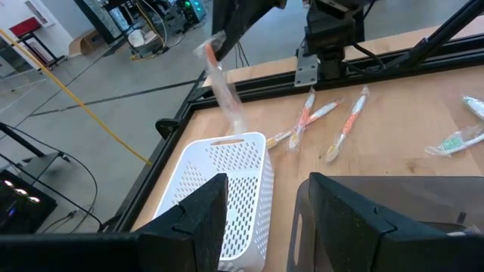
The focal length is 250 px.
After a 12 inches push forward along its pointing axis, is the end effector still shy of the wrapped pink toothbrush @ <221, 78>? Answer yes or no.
no

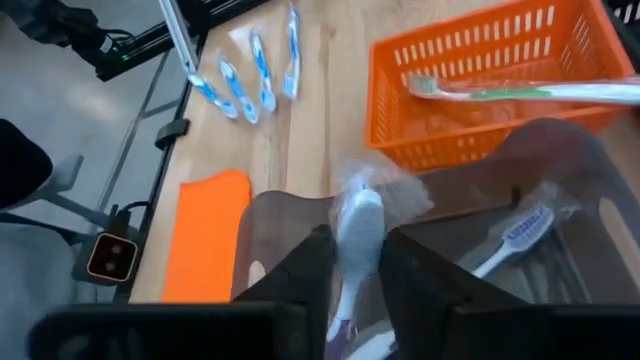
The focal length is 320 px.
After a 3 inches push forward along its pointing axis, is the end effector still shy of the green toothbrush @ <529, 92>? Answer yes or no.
yes

